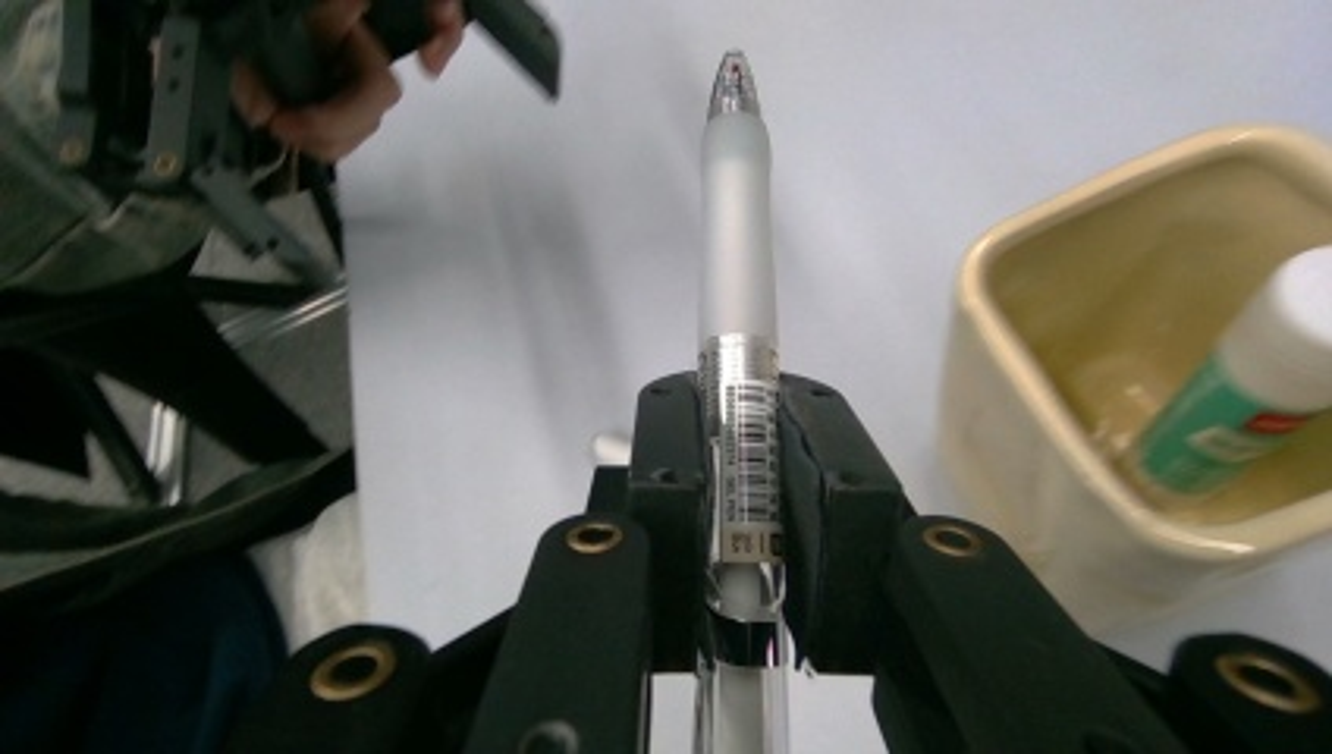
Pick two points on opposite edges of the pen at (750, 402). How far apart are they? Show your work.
Physical size ≈ 1.0 cm
Opposite edges: (705, 402), (777, 402)
Size in pixels = 777 - 705 = 72 px
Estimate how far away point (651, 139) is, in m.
0.367
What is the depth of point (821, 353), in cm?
27.6
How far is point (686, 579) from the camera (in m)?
0.077
